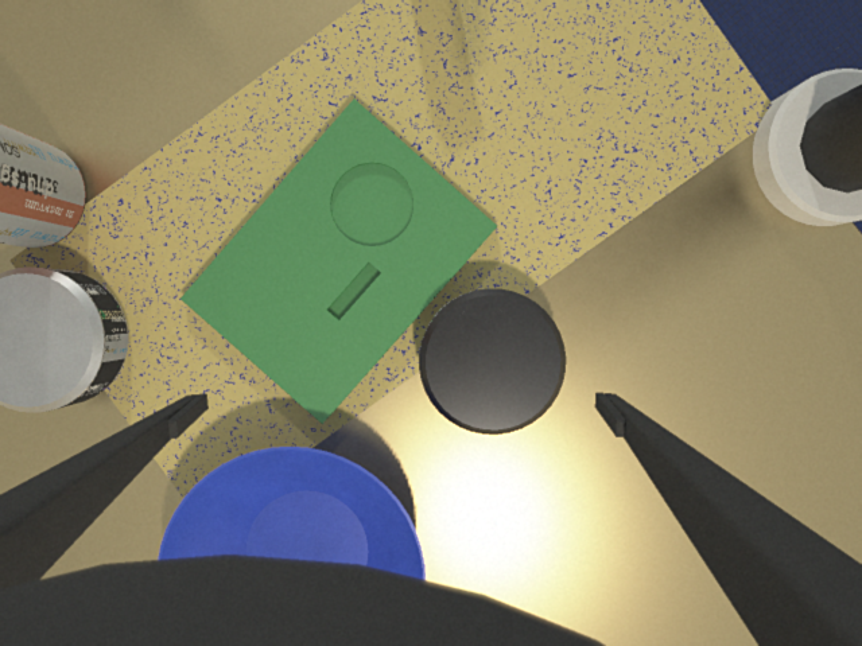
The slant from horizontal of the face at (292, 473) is 45°.
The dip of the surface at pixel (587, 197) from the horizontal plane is 0°.
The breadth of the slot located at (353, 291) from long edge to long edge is 1 cm.
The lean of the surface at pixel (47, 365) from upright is 90°.
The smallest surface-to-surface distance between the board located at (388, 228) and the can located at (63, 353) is 4 cm.
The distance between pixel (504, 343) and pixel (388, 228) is 10 cm.
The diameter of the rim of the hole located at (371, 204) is 5 cm.
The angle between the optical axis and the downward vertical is 2°.
